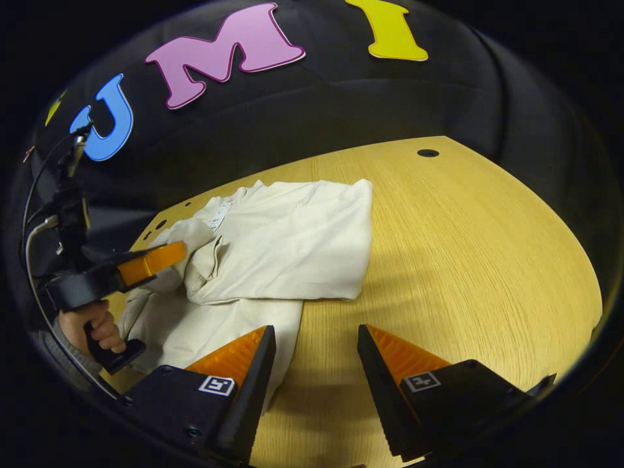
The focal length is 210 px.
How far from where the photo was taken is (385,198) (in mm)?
327

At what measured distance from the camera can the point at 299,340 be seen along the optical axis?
0.183 meters

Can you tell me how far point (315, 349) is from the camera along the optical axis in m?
0.171

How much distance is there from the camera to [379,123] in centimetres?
47.5

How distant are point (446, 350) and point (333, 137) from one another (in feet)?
1.879

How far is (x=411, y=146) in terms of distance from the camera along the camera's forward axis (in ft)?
1.541

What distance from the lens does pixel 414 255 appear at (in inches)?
8.72

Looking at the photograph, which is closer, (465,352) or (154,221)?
(465,352)

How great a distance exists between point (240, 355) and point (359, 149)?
58.4 cm

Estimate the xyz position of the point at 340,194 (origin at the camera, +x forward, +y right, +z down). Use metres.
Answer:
(0.340, 0.047, -0.076)

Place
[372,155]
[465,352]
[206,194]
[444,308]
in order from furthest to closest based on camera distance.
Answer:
[206,194] → [372,155] → [444,308] → [465,352]

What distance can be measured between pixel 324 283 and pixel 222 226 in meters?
0.300

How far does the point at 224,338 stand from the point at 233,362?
0.126 metres

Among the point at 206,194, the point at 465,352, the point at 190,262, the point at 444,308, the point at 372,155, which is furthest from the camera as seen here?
the point at 206,194

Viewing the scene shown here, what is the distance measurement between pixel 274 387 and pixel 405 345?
0.426 feet

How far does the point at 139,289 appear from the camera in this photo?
1.007 feet

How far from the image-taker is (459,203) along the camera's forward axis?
263 mm

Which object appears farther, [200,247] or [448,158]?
[448,158]

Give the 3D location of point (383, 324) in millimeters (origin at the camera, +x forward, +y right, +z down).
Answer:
(172, 69, 97)

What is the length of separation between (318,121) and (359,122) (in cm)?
11.0

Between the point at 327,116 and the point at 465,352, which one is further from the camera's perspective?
the point at 327,116

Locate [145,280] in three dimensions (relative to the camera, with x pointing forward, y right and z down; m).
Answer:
(0.158, -0.170, 0.053)

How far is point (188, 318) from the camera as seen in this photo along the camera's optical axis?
0.782 ft
